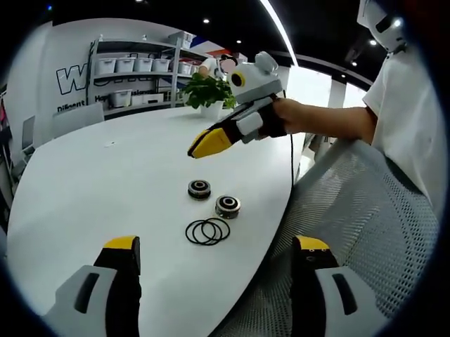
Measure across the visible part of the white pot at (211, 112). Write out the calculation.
Physical size ≈ 13.5 cm
Opposite edges: (200, 111), (221, 111)
Size in the image = 221 - 200 = 21 px
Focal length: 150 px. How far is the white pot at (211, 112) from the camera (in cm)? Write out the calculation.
Distance from the camera = focal length * physical size / size in the image = 150 * 13.5 / 21 = 96.4 cm
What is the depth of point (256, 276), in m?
0.16
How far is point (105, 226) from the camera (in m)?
0.17
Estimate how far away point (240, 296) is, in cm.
12.9
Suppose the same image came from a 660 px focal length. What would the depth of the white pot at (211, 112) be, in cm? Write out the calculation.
Distance from the camera = focal length * physical size / size in the image = 660 * 13.5 / 21 = 424.3 cm
